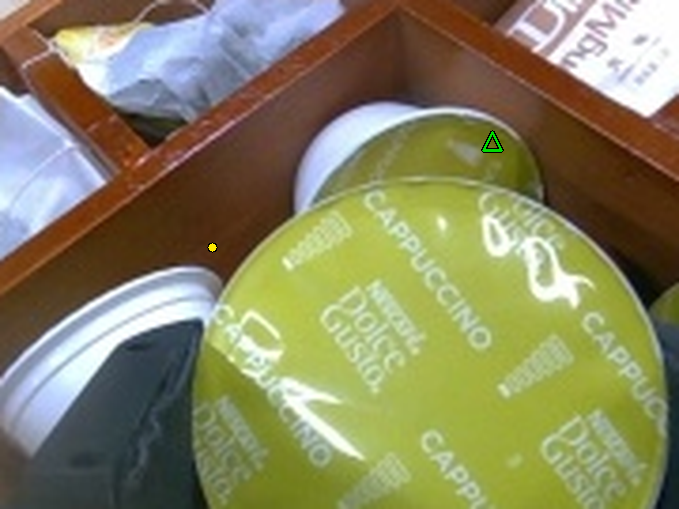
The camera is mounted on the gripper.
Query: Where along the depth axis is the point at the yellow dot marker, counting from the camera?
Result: Approximately 6.9in
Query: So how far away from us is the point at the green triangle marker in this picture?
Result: Approximately 6.3in
